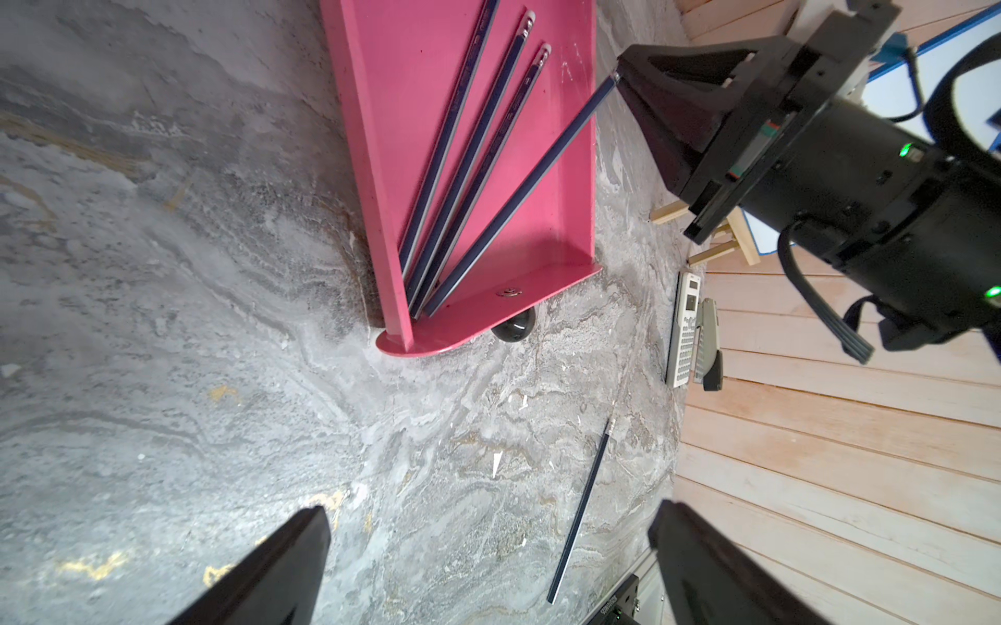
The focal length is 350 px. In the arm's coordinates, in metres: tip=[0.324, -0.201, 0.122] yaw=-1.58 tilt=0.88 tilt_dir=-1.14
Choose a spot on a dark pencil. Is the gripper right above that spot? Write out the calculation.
Dark pencil: at (524, 191)
Going straight down, the gripper lands at: (325, 412)
Offset right in the image ~ 0.094 m
Offset up in the image ~ 0.102 m
Image right, in the arm's axes = (cos(yaw), sin(yaw)) = (cos(-1.58), sin(-1.58)) = (-0.009, -1.000)
Image up, in the arm's axes = (-sin(yaw), cos(yaw)) = (1.000, -0.009)
Move = offset right * image right + offset up * image up = 0.094 * (-0.009, -1.000) + 0.102 * (1.000, -0.009) = (0.101, -0.095) m
New position = tip + move = (0.324, -0.201) + (0.101, -0.095) = (0.425, -0.296) m
Length of the move = sqrt(0.101**2 + (-0.095)**2) = 0.139 m
Lined up (within 0.02 m)? 0.139 >= 0.02, so no
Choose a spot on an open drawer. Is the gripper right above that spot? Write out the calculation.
Open drawer: at (569, 239)
Going straight down, the gripper lands at: (325, 412)
Offset right in the image ~ 0.174 m
Offset up in the image ~ 0.084 m
Image right, in the arm's axes = (cos(yaw), sin(yaw)) = (cos(-1.58), sin(-1.58)) = (-0.009, -1.000)
Image up, in the arm's axes = (-sin(yaw), cos(yaw)) = (1.000, -0.009)
Move = offset right * image right + offset up * image up = 0.174 * (-0.009, -1.000) + 0.084 * (1.000, -0.009) = (0.082, -0.175) m
New position = tip + move = (0.324, -0.201) + (0.082, -0.175) = (0.406, -0.376) m
Length of the move = sqrt(0.082**2 + (-0.175)**2) = 0.193 m
Lined up (within 0.02 m)? 0.193 >= 0.02, so no
